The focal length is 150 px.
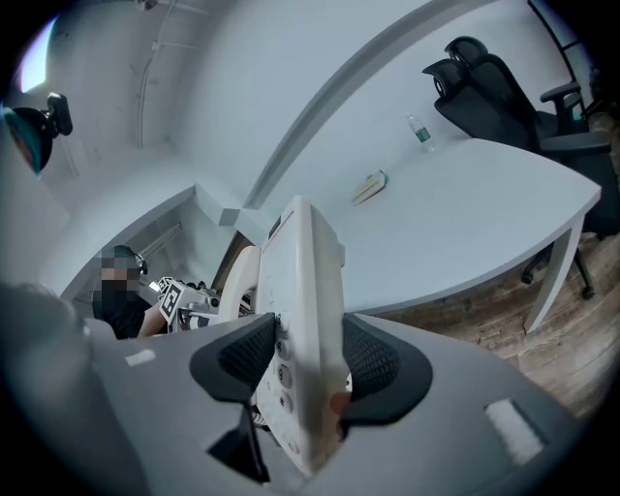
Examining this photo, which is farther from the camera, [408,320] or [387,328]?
[408,320]

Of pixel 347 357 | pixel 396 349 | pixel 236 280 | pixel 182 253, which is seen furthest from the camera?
pixel 182 253

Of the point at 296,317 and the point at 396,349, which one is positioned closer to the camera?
the point at 396,349

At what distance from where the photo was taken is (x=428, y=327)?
0.668m

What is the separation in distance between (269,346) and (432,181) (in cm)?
64.3

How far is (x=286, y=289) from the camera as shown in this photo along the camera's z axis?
98 mm

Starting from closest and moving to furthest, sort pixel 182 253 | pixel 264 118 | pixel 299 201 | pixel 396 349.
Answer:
pixel 396 349 → pixel 299 201 → pixel 264 118 → pixel 182 253

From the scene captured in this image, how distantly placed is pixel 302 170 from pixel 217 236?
6.892ft

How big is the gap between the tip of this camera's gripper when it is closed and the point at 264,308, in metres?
0.033

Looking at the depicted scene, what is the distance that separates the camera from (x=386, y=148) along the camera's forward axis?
89.0cm

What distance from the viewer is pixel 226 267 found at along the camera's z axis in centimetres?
317.4

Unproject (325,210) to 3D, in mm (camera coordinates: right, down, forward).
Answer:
(142, -346, 1413)

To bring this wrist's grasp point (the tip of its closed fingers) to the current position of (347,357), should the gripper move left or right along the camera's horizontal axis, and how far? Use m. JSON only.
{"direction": "right", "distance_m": 0.031}

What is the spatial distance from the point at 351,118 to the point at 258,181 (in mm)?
1023

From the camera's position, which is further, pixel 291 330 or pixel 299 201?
pixel 299 201

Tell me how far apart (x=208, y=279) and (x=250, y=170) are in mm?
4410

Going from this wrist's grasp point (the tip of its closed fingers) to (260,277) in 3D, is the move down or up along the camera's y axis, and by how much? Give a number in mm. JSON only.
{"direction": "up", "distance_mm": 22}

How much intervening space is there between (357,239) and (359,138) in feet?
2.849

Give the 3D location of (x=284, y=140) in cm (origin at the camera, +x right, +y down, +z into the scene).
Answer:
(-21.9, -87.7, 106.3)

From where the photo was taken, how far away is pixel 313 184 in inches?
51.03

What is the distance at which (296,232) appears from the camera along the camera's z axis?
4.05 inches

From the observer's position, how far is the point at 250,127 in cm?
102.3

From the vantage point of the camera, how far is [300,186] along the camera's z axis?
1357 millimetres

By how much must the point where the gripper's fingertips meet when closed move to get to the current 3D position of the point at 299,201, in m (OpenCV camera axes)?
(-0.001, -0.087, 0.005)

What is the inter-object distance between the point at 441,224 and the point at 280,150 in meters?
1.321

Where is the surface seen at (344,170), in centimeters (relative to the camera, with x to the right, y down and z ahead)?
(27.7, -61.6, 111.2)

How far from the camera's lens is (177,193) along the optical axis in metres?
1.249
